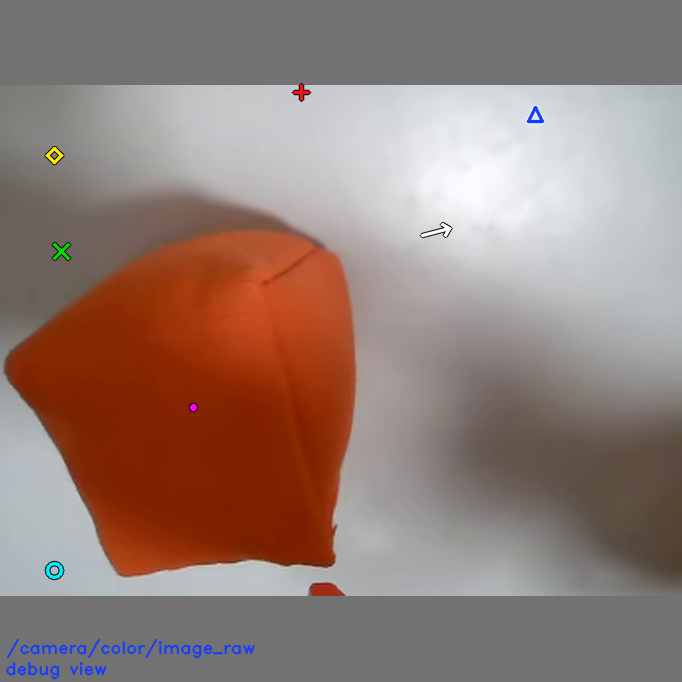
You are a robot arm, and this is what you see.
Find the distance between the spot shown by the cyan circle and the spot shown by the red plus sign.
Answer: 0.199m.
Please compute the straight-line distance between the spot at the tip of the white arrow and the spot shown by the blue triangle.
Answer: 0.032m.
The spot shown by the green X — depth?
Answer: 0.162m.
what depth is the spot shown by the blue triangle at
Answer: 0.140m.
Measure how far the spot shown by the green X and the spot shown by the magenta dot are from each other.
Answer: 0.094m.
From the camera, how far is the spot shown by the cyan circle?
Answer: 0.216m.
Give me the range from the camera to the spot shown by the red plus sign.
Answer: 0.144m.
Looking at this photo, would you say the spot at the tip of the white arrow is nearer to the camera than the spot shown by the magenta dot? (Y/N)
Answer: N.
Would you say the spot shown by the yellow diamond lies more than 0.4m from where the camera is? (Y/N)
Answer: N.
